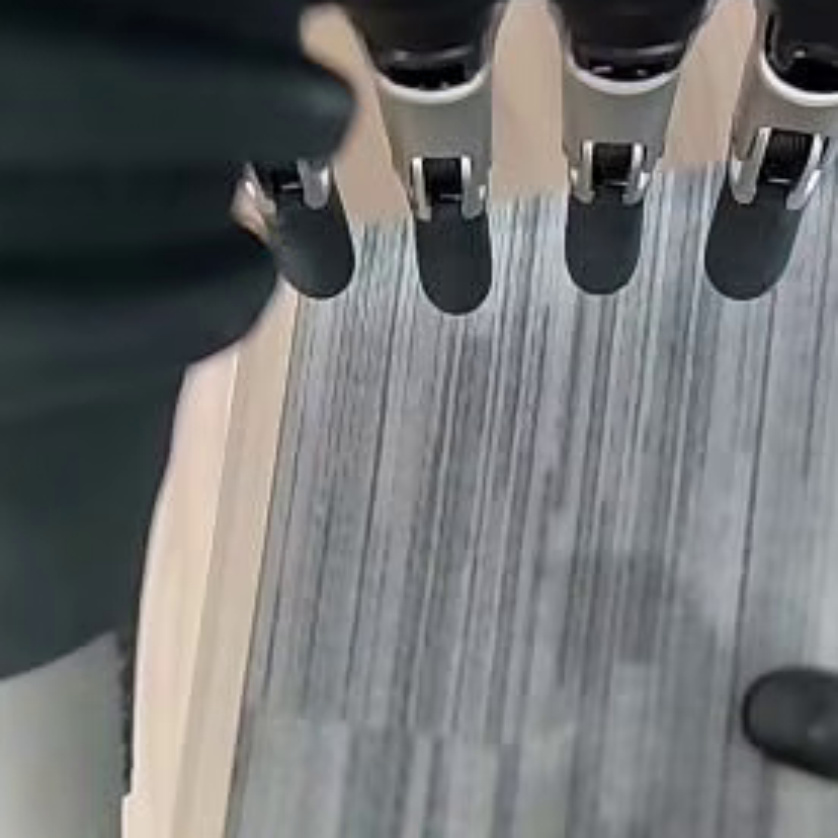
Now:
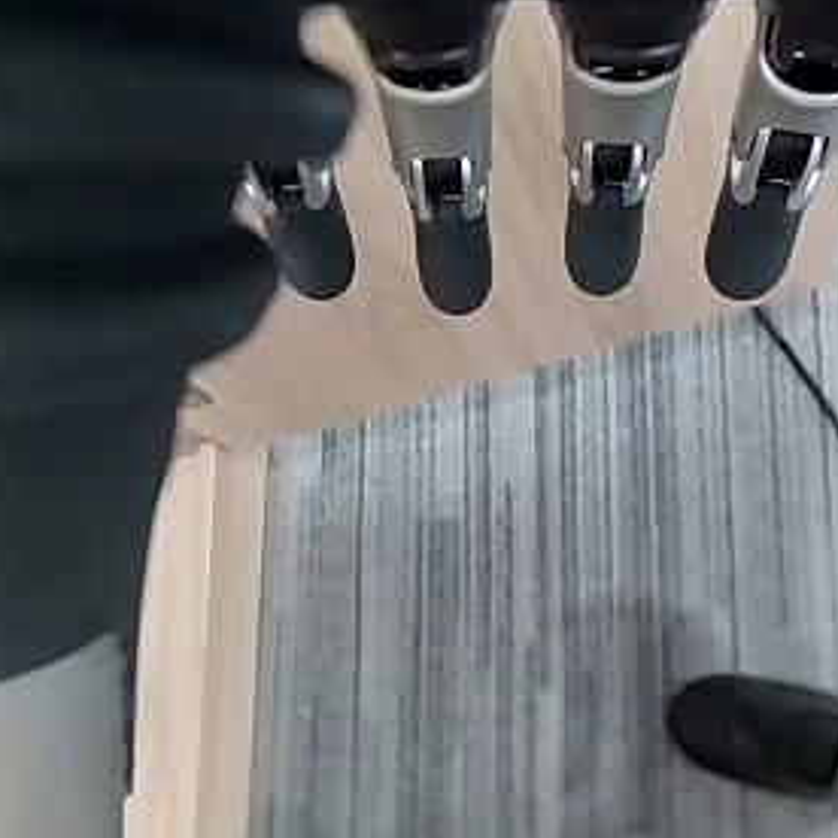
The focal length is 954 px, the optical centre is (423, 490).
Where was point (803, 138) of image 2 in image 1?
on the gripper
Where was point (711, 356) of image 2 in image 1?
hidden
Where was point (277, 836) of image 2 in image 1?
[273, 629]
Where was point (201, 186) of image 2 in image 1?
on the gripper
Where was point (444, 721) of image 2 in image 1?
[450, 537]
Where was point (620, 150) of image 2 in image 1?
on the gripper
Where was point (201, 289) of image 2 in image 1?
on the gripper
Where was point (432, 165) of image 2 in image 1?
on the gripper
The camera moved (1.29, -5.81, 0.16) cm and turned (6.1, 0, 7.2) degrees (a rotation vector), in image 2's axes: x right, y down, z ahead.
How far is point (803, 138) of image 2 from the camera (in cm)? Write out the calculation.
Same point in image 1: it moves with the camera, so can't triangulate
Estimated depth ~ 13.5 cm
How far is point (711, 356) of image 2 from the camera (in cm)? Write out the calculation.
Same point in image 1: hidden, so can't triangulate
Estimated depth ~ 64.1 cm
